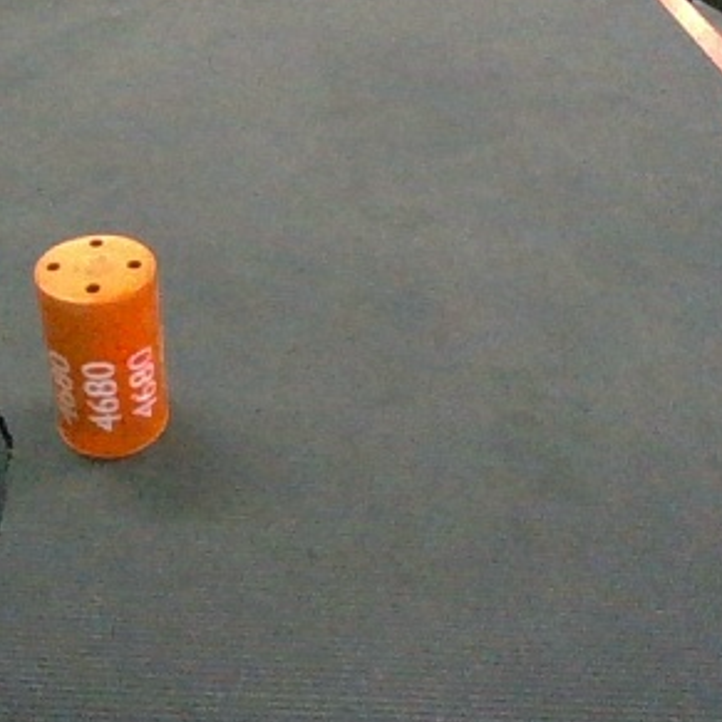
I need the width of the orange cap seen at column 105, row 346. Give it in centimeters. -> 4.4 cm.
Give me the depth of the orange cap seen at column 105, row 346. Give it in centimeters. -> 37.2 cm.
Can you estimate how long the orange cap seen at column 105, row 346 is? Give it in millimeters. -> 90 mm.
